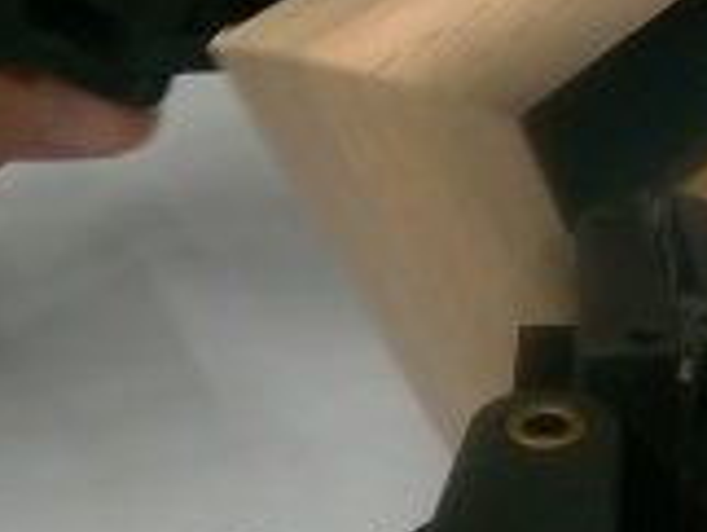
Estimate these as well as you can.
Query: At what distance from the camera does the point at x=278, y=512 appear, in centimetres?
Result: 19 cm.
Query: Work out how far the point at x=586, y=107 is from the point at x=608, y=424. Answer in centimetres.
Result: 5 cm.
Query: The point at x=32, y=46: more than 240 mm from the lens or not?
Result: No.
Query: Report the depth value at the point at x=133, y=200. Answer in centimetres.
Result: 26 cm.
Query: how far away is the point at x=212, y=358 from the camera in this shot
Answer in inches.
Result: 9 in.
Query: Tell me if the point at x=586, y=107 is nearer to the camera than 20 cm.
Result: Yes.
